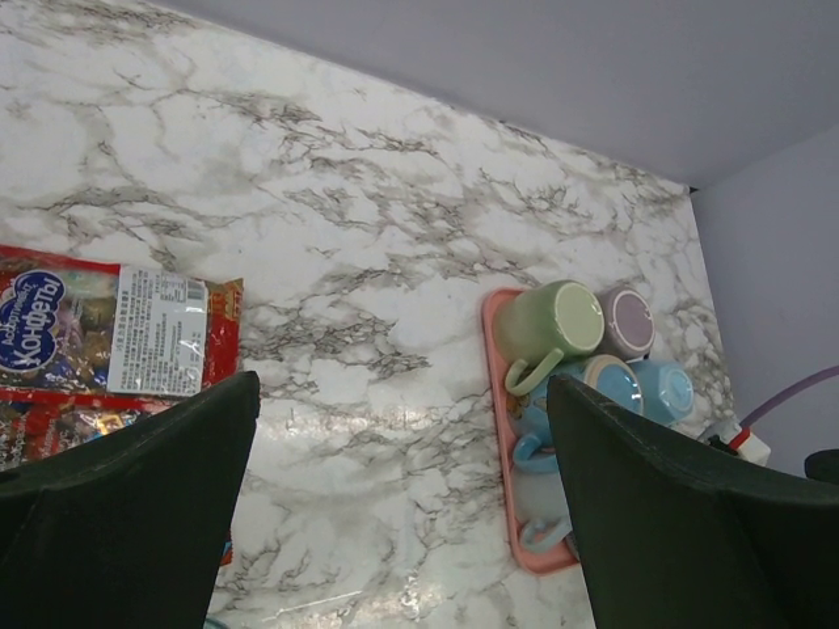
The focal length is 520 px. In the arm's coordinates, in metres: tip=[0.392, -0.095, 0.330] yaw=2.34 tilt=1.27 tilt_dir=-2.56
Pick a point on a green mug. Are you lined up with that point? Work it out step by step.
Green mug: at (552, 321)
Going straight down, the gripper lands at: (211, 459)
Error right in the picture ≈ 0.285 m
Error up in the picture ≈ 0.138 m
Picture right, in the arm's axes = (cos(yaw), sin(yaw)) = (cos(2.34), sin(2.34)) = (-0.696, 0.718)
Picture up, in the arm's axes = (-sin(yaw), cos(yaw)) = (-0.718, -0.696)
Move = error right * picture right + error up * picture up = 0.285 * (-0.696, 0.718) + 0.138 * (-0.718, -0.696) = (-0.297, 0.109) m
Target = tip + move = (0.392, -0.095) + (-0.297, 0.109) = (0.095, 0.014) m
Length of the move = sqrt((-0.297)^2 + 0.109^2) = 0.316 m
Lined up (within 0.02 m)? 0.316 >= 0.02, so no
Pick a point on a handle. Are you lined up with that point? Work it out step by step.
Handle: at (555, 533)
Going straight down, the gripper lands at: (211, 459)
Error right in the picture ≈ 0.306 m
Error up in the picture ≈ -0.060 m
Picture right, in the arm's axes = (cos(yaw), sin(yaw)) = (cos(2.34), sin(2.34)) = (-0.696, 0.718)
Picture up, in the arm's axes = (-sin(yaw), cos(yaw)) = (-0.718, -0.696)
Move = error right * picture right + error up * picture up = 0.306 * (-0.696, 0.718) + (-0.060) * (-0.718, -0.696) = (-0.170, 0.261) m
Target = tip + move = (0.392, -0.095) + (-0.170, 0.261) = (0.222, 0.166) m
Length of the move = sqrt((-0.170)^2 + 0.261^2) = 0.311 m
Lined up (within 0.02 m)? 0.311 >= 0.02, so no
